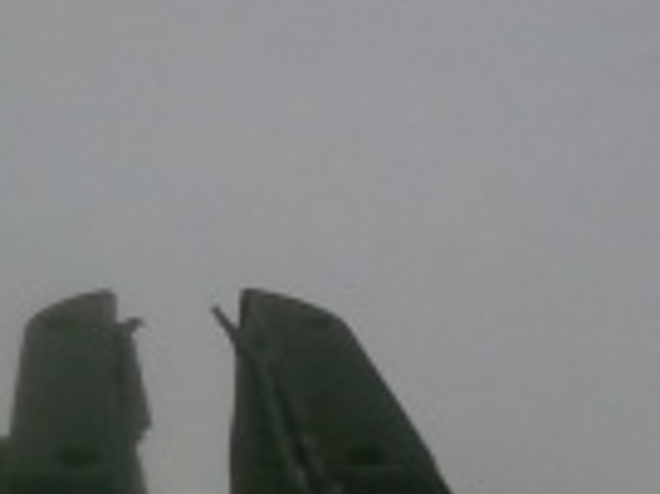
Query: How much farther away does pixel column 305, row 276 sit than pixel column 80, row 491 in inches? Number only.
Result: 5.3
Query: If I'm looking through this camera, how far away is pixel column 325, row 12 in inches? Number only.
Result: 10.1
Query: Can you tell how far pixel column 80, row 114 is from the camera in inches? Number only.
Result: 8.2
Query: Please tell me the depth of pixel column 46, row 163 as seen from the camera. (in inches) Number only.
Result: 7.8
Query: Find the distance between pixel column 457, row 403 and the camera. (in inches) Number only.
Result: 8.2
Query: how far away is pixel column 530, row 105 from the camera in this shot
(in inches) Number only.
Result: 10.5
